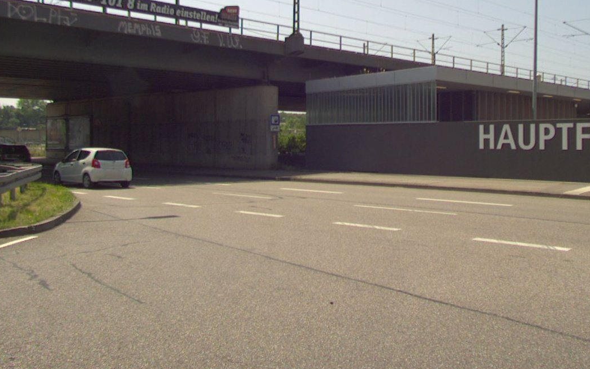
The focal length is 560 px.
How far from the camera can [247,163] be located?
3340 cm

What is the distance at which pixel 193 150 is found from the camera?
3678 centimetres

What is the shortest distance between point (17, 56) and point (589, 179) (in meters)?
24.2

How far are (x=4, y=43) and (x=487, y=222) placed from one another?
21.9 m

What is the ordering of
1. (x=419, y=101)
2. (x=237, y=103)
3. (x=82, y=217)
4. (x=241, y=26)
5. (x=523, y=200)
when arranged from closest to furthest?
1. (x=82, y=217)
2. (x=523, y=200)
3. (x=419, y=101)
4. (x=241, y=26)
5. (x=237, y=103)

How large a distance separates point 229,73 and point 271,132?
4.02m

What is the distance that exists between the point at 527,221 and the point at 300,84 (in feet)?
79.9

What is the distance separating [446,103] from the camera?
3175 centimetres

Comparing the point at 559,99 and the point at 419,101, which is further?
the point at 559,99

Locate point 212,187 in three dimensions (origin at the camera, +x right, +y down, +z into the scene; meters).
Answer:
(-3.47, 0.10, 24.23)

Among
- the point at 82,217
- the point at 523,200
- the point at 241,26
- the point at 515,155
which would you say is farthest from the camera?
the point at 241,26

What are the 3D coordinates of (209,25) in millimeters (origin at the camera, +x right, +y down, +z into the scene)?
(-4288, -7774, 28228)

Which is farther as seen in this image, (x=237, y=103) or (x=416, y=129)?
(x=237, y=103)

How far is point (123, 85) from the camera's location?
115ft

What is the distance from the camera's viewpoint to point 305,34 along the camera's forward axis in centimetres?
3238

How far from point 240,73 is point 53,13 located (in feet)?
36.0

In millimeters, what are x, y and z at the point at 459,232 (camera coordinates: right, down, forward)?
(2987, 850, 10147)

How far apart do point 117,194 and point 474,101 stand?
1949cm

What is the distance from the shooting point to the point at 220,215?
13.4 m

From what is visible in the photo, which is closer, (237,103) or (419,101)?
(419,101)

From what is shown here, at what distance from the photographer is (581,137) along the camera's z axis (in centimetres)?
2097

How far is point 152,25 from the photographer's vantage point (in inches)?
1087

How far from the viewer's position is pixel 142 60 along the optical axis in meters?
28.5
